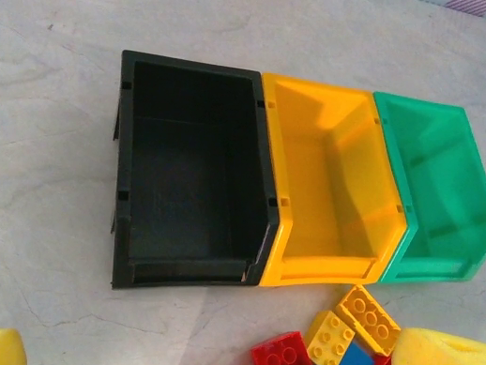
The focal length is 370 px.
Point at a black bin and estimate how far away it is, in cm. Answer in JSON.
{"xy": [183, 180], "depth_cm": 35.2}
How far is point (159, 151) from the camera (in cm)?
35.4
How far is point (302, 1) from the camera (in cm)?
49.6
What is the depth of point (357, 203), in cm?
35.8
